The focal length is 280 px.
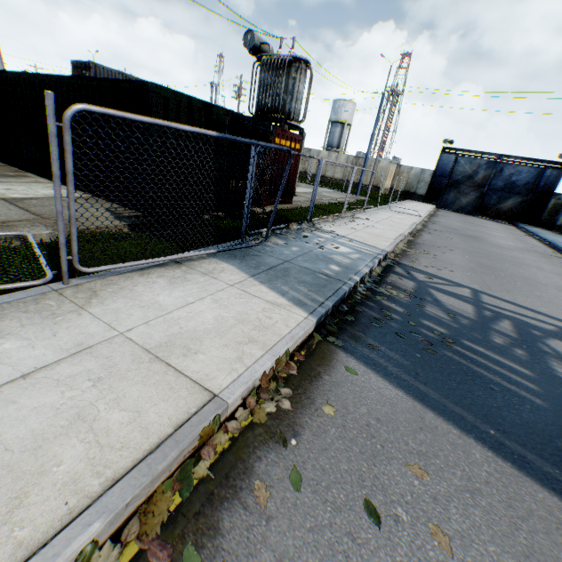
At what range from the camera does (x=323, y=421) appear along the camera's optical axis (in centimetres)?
270

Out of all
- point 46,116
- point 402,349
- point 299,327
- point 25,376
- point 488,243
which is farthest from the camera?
point 488,243

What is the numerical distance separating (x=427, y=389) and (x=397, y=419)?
0.76m

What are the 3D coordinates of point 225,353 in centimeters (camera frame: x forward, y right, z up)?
(304, -59, -78)

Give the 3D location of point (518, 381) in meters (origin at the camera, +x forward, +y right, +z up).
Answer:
(3.82, 3.20, -1.36)

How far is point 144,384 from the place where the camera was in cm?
248

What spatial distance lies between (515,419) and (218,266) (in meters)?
4.63

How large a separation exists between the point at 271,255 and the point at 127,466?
481cm

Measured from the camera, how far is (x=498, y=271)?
368 inches

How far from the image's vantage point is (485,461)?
2583 millimetres

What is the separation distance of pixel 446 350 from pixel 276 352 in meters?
2.74

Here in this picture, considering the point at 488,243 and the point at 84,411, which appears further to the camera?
the point at 488,243

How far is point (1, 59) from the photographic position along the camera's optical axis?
33338 millimetres

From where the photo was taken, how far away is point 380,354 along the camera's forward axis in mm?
3862

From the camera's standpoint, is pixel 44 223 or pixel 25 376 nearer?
pixel 25 376

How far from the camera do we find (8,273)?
394 cm

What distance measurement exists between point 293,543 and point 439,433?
179 centimetres

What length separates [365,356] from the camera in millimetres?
3769

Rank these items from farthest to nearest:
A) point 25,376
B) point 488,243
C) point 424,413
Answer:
point 488,243, point 424,413, point 25,376

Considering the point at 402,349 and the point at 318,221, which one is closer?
the point at 402,349

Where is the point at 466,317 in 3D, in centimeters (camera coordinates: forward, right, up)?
(551, 360, -70)

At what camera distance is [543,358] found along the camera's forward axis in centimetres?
452

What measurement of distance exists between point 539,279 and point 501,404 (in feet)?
27.8
